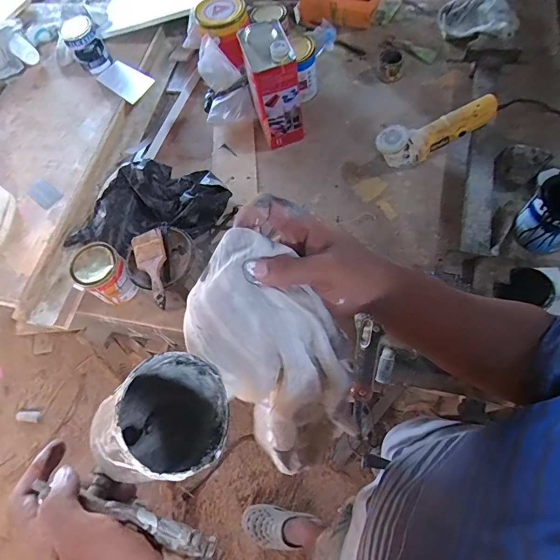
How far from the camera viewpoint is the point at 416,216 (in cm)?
89.6

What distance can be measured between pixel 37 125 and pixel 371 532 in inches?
55.96

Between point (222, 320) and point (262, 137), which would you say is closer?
point (222, 320)

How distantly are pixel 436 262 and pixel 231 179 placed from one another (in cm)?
56.0

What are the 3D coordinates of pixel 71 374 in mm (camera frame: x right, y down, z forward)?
(-918, 415, 1643)

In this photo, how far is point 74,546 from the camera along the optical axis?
0.25m

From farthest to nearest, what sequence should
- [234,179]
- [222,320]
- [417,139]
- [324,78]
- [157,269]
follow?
1. [324,78]
2. [234,179]
3. [417,139]
4. [157,269]
5. [222,320]

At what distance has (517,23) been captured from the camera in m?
0.95

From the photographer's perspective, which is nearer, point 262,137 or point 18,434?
point 262,137

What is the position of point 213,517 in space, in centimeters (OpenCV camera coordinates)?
(-24.4, 86.7, 136.3)

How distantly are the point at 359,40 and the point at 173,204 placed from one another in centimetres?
76.3

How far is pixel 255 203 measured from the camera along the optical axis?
310 millimetres

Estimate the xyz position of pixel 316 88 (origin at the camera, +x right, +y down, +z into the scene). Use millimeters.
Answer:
(104, -553, 1080)

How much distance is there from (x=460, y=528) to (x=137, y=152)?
1.07 metres

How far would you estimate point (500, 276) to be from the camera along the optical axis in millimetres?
759

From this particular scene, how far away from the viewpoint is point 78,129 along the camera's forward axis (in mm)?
1159

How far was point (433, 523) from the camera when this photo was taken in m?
0.34

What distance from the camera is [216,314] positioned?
28.0 centimetres

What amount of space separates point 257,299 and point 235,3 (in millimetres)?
1079

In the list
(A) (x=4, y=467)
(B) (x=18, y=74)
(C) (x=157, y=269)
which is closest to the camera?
(C) (x=157, y=269)

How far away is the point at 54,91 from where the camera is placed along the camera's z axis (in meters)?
1.25

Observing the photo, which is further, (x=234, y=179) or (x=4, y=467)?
(x=4, y=467)

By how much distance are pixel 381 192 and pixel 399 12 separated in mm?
667
